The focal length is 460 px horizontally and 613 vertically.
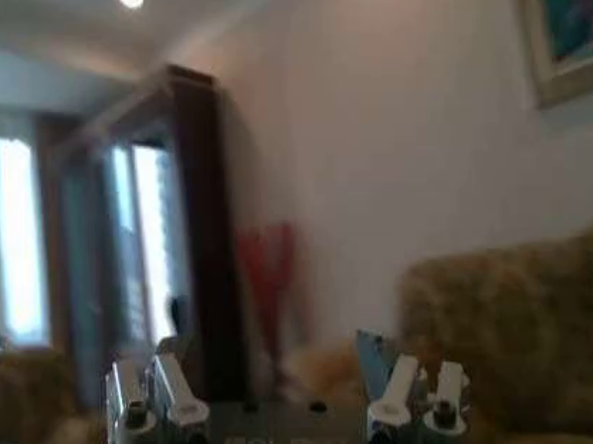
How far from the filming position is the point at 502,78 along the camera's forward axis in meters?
2.107

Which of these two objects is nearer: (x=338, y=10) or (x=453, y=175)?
(x=453, y=175)

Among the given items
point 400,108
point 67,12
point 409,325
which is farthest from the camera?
point 67,12

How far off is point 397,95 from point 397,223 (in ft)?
1.587

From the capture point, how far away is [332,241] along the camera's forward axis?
2.602 metres

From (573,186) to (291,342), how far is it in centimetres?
153.4

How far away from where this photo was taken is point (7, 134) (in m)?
3.539

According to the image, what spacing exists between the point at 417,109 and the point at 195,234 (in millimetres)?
1352

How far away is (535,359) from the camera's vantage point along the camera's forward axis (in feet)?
5.693

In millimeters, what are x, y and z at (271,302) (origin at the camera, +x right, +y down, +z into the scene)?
(-147, 339, 2613)

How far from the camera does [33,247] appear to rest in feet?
11.893

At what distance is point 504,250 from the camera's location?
6.210ft

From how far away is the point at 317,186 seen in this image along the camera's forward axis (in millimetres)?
2653

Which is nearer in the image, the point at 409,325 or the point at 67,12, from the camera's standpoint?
the point at 409,325

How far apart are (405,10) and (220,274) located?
5.052 ft

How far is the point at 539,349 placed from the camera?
1734 millimetres

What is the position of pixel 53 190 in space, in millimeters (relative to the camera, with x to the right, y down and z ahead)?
(-2091, -200, 3757)

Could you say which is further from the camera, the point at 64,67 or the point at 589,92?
the point at 64,67

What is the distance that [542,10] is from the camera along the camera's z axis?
6.571ft

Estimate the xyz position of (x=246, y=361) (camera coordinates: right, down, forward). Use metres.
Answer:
(-0.328, 0.661, 2.944)

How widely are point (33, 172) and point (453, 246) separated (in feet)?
10.867

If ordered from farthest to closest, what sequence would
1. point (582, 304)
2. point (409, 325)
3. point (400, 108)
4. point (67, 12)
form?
point (67, 12), point (400, 108), point (409, 325), point (582, 304)

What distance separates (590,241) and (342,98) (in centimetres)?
126.4
